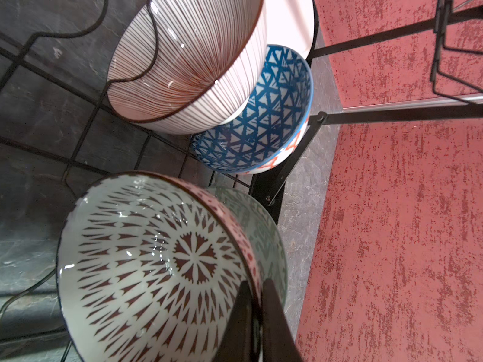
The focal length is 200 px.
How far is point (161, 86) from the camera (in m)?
0.154
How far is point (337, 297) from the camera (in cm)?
53.1
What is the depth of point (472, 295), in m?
0.412
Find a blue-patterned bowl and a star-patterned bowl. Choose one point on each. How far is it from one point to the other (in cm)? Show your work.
Blue-patterned bowl: at (261, 134), depth ≈ 17.7 cm
Star-patterned bowl: at (157, 260), depth ≈ 13.9 cm
Difference across the image ≈ 11.4 cm
Depth difference = 17.7 - 13.9 = 3.8 cm
Distance = sqrt(difference across the image^2 + depth difference^2) = sqrt(11.4^2 + 3.8^2) = 12.0 cm
